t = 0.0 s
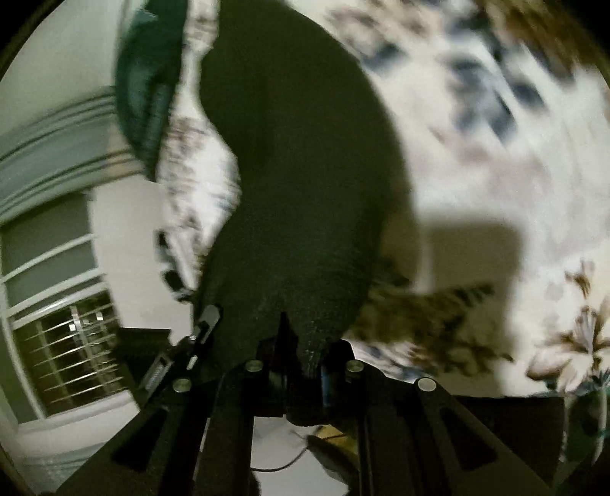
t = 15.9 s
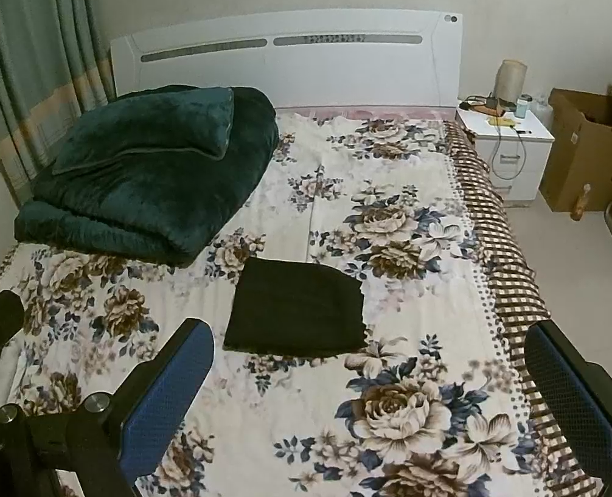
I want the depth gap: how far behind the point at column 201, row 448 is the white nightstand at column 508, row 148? 84.7 cm.
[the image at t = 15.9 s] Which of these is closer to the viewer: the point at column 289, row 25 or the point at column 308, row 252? Should be the point at column 308, row 252.
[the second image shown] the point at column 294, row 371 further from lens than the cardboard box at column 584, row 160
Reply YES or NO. NO.
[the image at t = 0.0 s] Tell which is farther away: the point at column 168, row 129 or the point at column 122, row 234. Probably the point at column 122, row 234.
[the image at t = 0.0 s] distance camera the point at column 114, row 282 It's about 107.4 cm away.
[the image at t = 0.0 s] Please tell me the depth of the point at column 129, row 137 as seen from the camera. I'd say 86.1 cm.
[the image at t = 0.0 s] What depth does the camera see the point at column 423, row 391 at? I'd say 6.3 cm.
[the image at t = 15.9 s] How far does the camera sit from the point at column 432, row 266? It's about 99.2 cm away.
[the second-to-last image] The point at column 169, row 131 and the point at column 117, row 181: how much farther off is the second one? Roughly 41.3 cm.
